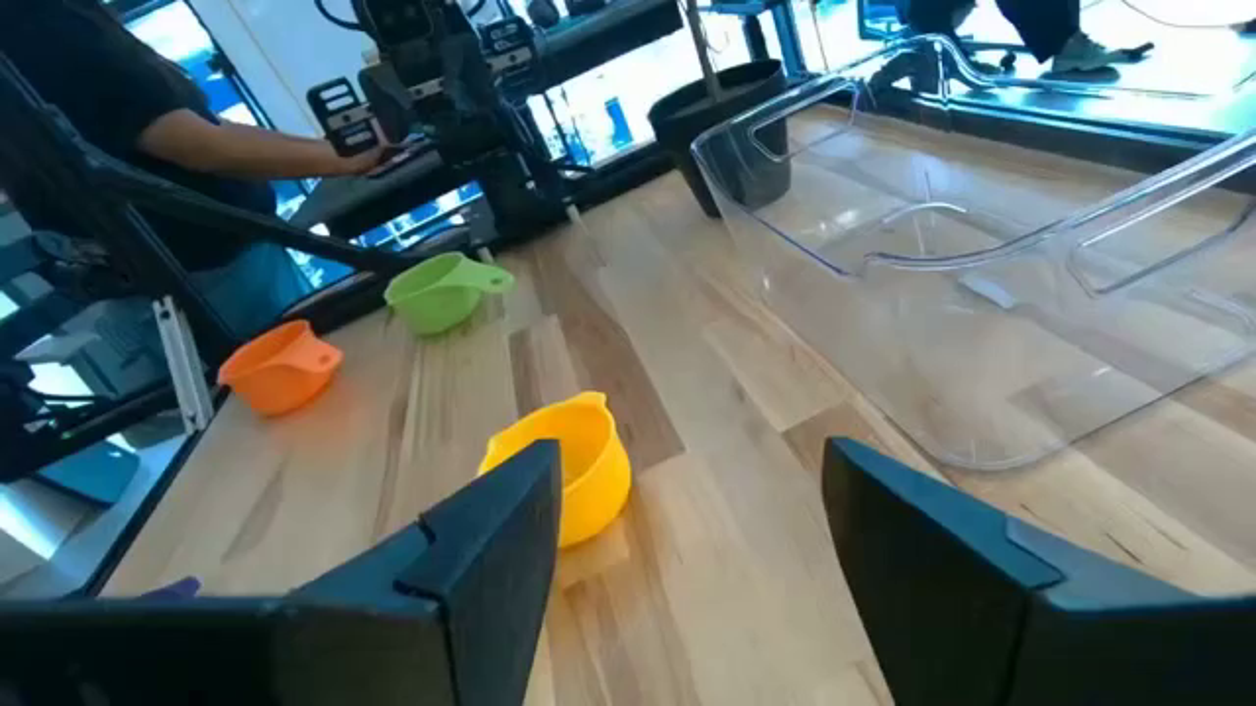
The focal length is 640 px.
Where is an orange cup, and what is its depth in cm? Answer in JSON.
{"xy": [281, 365], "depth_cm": 55.2}
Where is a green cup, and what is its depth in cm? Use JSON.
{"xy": [434, 293], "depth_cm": 55.0}
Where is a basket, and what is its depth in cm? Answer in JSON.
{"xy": [1013, 283], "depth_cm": 21.0}
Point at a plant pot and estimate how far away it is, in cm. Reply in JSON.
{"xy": [687, 114], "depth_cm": 49.8}
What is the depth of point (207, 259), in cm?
70.4
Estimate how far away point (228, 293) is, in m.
0.71
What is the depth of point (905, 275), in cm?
20.7
